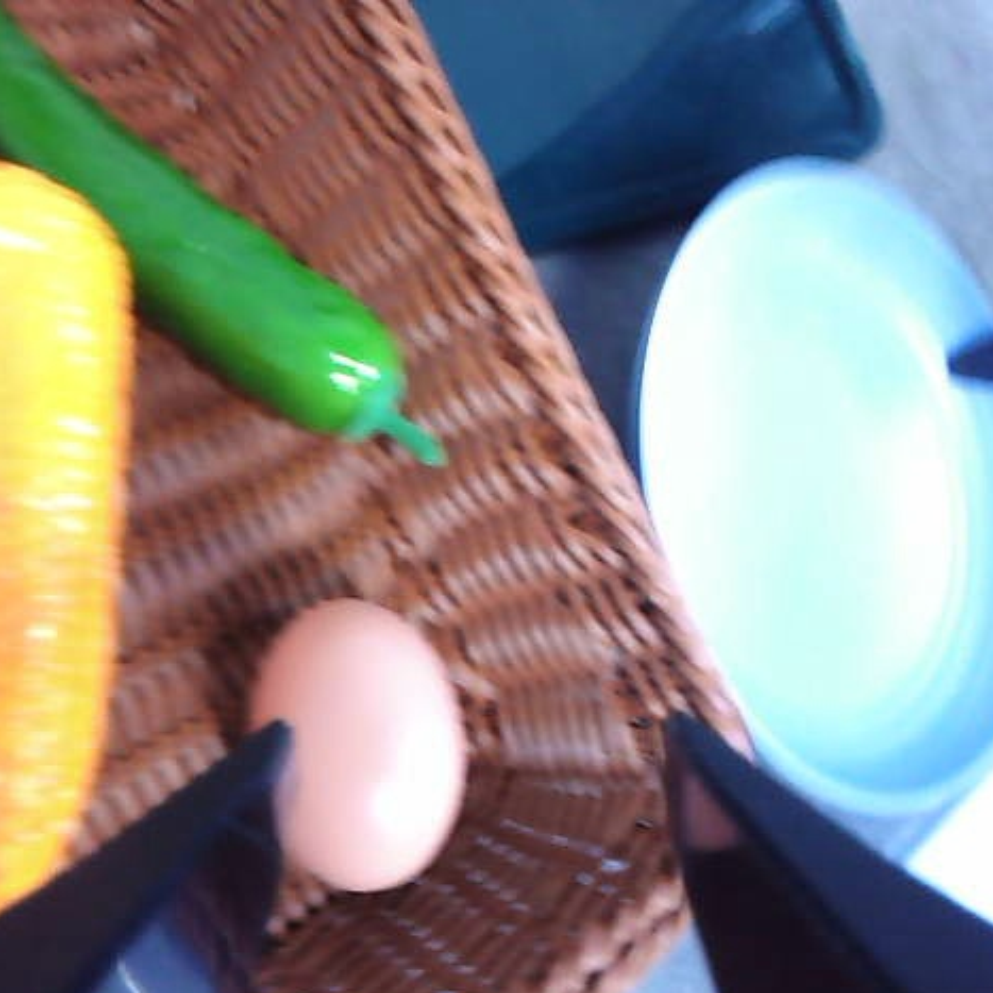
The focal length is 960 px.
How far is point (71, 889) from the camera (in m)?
0.08
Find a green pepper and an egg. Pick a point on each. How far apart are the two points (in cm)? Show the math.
Green pepper: at (275, 324), depth ~ 21.1 cm
Egg: at (373, 781), depth ~ 19.0 cm
Gap in the image plane ~ 9.7 cm
Depth gap = 21.1 - 19.0 = 2.1 cm
Straight-line distance = sqrt(gap in the image plane**2 + depth gap**2) = sqrt(9.7**2 + 2.1**2) = 9.9 cm
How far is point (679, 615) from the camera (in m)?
0.22
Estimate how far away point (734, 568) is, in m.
0.32
